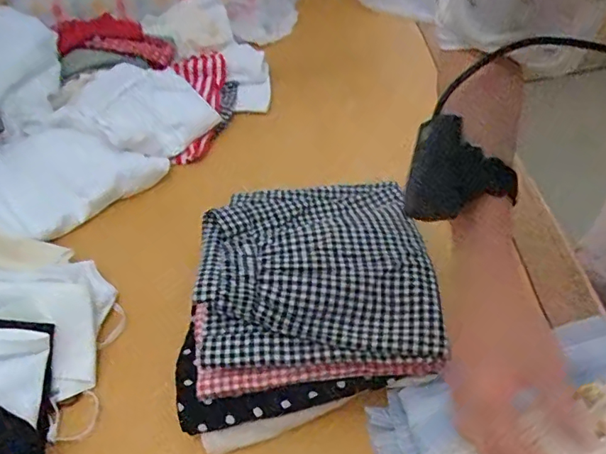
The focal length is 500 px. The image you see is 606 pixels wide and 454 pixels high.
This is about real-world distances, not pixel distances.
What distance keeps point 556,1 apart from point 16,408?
55.4 centimetres

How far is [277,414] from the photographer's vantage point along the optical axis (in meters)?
0.459

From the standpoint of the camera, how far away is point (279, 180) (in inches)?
40.13

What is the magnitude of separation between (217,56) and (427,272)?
0.695 m

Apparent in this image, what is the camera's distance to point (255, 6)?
1104 mm

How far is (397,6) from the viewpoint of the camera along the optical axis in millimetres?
1184

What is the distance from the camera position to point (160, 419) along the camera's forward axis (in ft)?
1.587

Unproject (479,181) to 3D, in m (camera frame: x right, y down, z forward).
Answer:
(0.125, -0.032, 0.356)

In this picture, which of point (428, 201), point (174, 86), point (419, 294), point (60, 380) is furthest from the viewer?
point (174, 86)

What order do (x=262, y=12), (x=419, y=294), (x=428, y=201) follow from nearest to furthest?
(x=428, y=201), (x=419, y=294), (x=262, y=12)

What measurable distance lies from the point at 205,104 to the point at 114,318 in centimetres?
47.7

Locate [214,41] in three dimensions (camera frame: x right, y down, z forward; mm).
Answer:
(-186, -390, 1058)

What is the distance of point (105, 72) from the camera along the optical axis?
2.610 feet

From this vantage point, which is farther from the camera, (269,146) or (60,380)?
(269,146)

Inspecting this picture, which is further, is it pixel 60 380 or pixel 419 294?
pixel 60 380

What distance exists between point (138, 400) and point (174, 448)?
66 millimetres

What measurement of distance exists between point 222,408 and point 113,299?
0.211 m

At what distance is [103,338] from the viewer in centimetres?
56.2

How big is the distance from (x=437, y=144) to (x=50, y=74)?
719 millimetres

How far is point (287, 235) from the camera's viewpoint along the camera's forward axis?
50.6cm

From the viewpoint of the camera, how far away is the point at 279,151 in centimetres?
99.9

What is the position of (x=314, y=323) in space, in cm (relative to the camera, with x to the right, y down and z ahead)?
(1.0, 8.6, 44.6)

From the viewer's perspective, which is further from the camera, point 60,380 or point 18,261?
point 18,261
